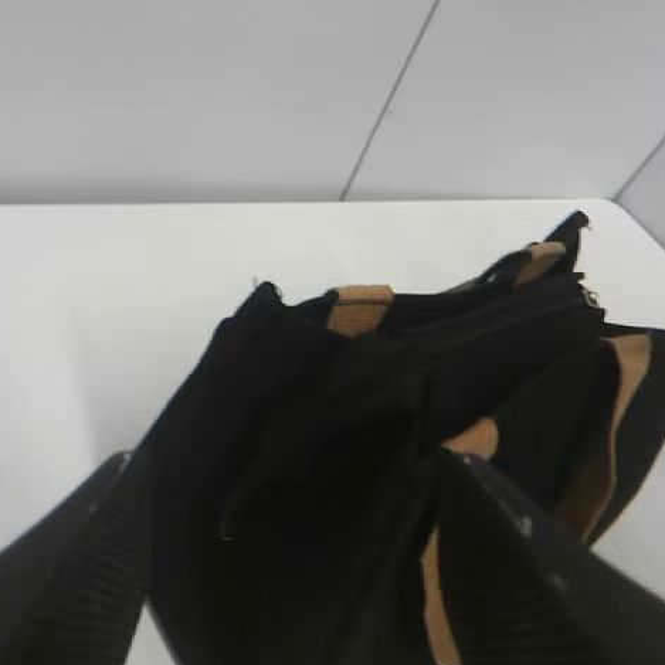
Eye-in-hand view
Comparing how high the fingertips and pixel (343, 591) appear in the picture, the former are higher.
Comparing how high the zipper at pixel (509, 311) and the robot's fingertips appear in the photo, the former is higher.
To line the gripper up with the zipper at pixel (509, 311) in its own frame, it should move 0.09 m right and 0.02 m down.
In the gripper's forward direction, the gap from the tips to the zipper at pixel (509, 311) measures 0.16 m.
